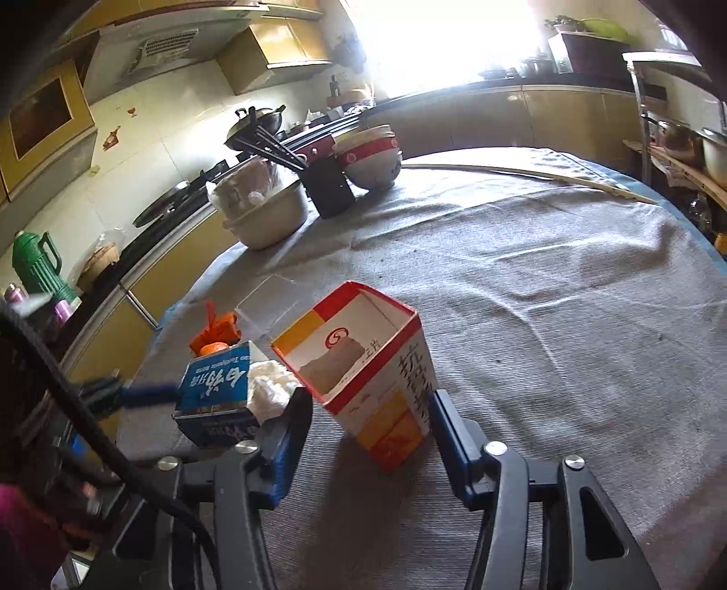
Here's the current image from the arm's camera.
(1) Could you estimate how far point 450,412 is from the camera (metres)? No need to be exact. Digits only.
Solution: 0.10
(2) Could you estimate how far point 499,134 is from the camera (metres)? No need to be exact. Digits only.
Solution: 1.02
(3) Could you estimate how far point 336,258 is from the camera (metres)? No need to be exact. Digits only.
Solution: 0.33
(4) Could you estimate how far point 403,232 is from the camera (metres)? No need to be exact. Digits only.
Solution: 0.32
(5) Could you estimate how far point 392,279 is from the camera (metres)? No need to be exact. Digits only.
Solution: 0.26
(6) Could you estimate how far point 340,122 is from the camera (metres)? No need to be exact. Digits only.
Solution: 1.08
